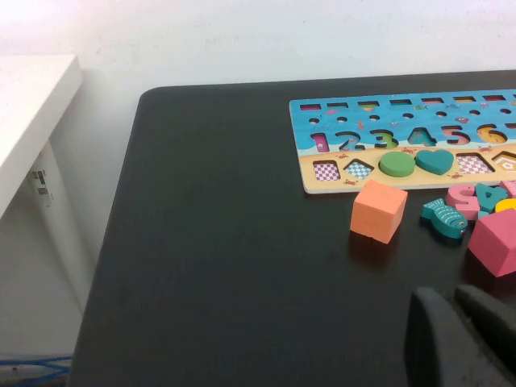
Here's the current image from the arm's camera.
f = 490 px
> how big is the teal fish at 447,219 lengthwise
Around 4.2 cm, longest side.
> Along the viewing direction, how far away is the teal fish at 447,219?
About 43.7 cm.
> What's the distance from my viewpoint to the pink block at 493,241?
Approximately 39.3 cm.
